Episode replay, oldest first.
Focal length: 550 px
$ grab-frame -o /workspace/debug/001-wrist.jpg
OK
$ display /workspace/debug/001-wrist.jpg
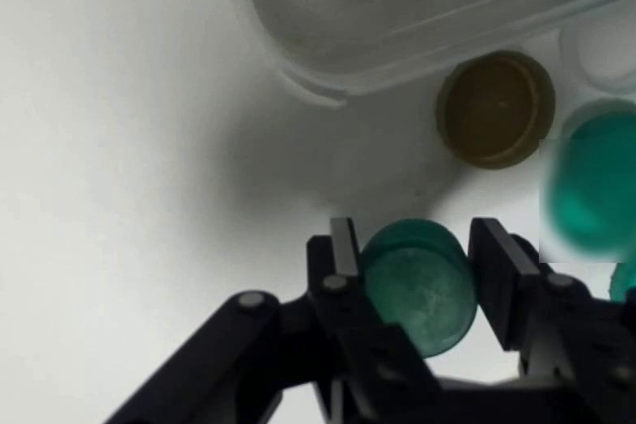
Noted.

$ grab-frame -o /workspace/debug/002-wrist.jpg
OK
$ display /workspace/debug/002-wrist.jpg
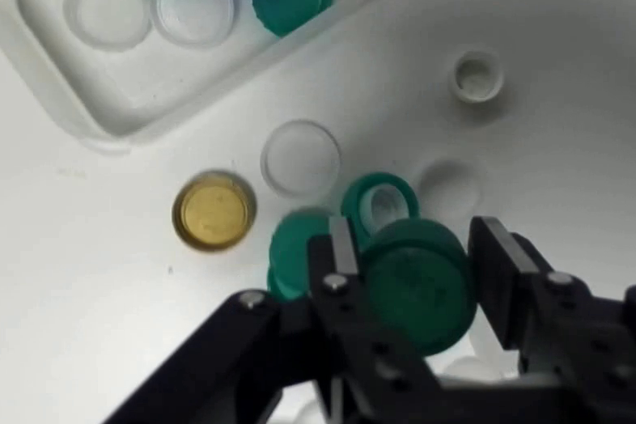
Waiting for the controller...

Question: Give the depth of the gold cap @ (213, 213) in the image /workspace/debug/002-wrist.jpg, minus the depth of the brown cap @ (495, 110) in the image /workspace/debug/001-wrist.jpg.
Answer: 9.0 centimetres

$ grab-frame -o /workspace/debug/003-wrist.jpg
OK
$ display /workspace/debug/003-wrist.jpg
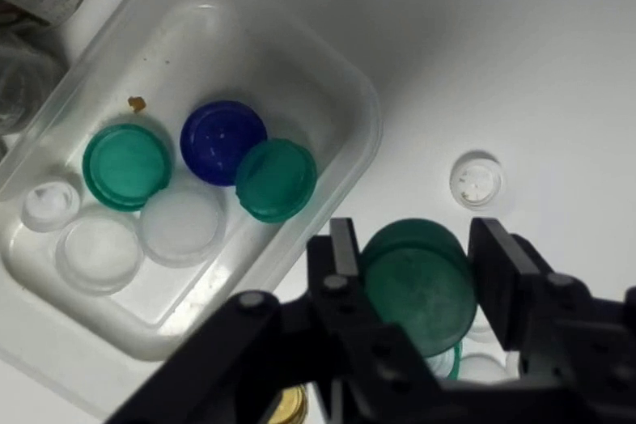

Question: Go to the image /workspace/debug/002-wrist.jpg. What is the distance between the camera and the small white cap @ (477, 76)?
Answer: 30.0 centimetres

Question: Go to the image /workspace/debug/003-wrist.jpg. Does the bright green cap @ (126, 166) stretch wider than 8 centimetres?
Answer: no

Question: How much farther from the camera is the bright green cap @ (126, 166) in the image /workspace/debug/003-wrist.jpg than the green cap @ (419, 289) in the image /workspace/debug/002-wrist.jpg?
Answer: 10.2 centimetres

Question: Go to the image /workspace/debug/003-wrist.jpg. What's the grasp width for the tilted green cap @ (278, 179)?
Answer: 4.1 centimetres

